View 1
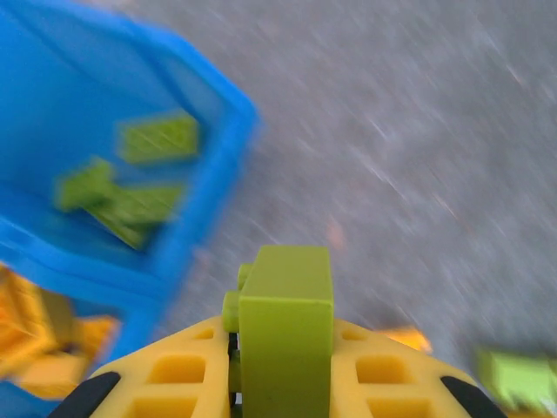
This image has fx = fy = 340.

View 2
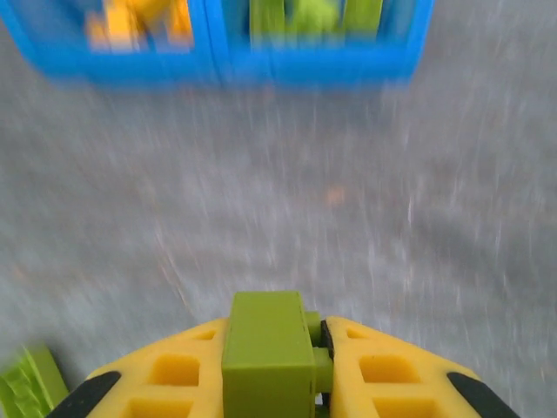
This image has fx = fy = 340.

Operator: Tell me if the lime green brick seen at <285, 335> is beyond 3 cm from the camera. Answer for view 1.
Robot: yes
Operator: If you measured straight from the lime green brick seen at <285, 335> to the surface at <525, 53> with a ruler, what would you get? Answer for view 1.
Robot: 33.0 cm
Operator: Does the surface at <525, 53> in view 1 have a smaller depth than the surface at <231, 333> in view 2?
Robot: no
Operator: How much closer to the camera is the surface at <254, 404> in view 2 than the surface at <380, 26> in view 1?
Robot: 24.0 cm
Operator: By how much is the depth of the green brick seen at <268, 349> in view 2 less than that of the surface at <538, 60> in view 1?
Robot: 20.6 cm
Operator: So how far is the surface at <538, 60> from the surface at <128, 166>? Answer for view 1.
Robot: 36.0 cm
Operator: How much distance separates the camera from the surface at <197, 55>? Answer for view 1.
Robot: 21.2 cm
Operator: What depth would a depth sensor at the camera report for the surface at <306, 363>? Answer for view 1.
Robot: 7.1 cm
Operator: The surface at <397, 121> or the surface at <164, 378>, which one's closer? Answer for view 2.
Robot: the surface at <164, 378>
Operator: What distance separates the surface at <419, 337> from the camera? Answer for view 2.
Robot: 24.9 cm
